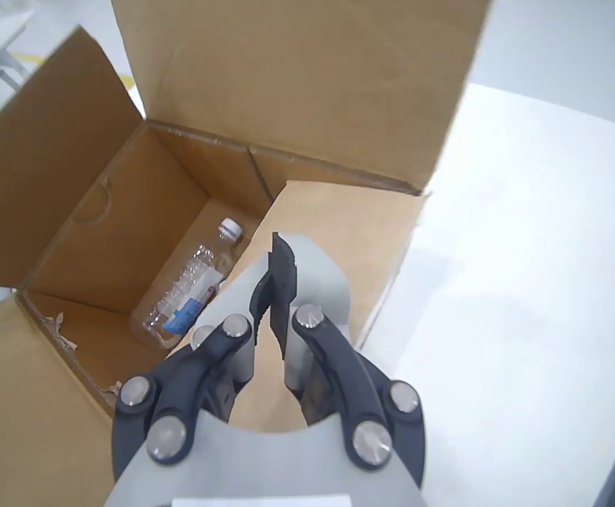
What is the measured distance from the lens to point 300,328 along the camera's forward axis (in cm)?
8.3

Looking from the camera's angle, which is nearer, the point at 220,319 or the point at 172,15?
the point at 220,319

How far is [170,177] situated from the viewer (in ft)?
1.124

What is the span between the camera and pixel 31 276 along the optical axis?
24.0 cm

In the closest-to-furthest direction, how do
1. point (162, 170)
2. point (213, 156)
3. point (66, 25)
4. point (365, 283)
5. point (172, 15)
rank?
point (365, 283) < point (172, 15) < point (213, 156) < point (162, 170) < point (66, 25)

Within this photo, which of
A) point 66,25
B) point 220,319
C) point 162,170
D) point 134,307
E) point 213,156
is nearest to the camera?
point 220,319

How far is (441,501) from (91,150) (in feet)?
1.596

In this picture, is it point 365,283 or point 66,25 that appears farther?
point 66,25

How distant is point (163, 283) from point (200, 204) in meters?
0.133

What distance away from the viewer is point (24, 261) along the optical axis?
0.233 metres

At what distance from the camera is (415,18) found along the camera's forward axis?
0.434ft

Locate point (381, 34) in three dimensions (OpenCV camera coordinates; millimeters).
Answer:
(39, -115, 143)

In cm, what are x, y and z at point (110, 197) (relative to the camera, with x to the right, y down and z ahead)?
(-22.8, -6.4, 28.3)

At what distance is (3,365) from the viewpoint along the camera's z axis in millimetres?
174

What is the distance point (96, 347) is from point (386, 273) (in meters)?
0.266

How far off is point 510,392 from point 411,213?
222 millimetres

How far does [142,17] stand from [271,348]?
0.294 metres

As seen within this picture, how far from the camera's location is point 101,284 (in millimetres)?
314

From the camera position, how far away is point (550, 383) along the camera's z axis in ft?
0.865

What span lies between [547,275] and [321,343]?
1.084 feet

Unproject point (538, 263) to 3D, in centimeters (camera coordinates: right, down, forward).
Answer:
(24.5, 1.1, 30.4)

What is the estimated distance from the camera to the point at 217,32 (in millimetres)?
186

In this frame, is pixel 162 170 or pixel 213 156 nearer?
pixel 213 156
